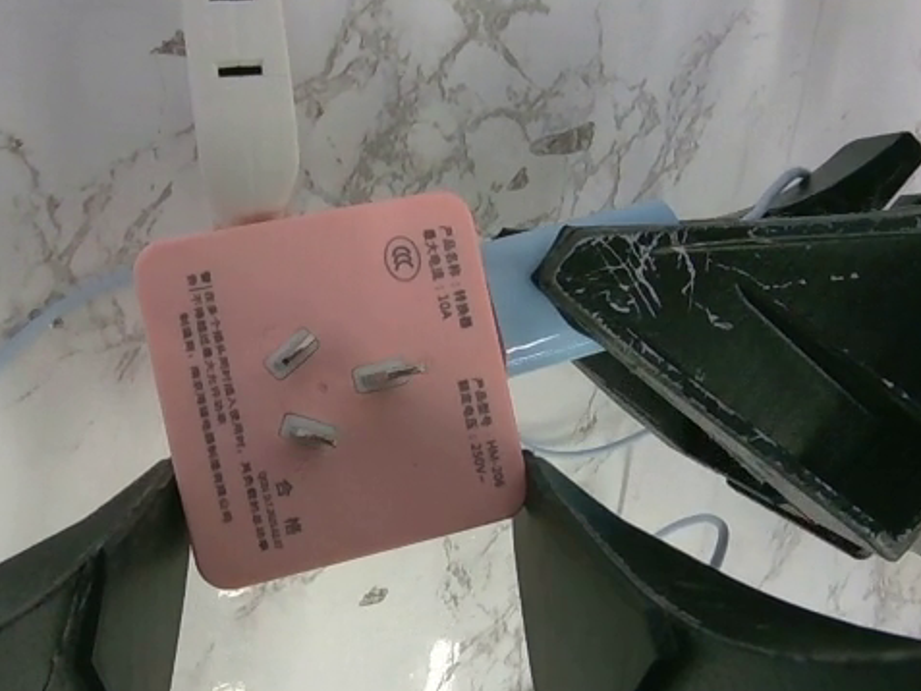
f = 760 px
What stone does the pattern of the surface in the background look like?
Marble
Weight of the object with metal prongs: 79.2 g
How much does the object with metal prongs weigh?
The object with metal prongs weighs 79.2 g.
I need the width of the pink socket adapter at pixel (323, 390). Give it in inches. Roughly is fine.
About 2in
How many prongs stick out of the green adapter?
Three, but the adapter is pink.
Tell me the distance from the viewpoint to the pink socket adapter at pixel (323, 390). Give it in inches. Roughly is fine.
About 5in
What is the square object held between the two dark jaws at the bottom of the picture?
It is a plug adapter with metal prongs and printed Chinese text.
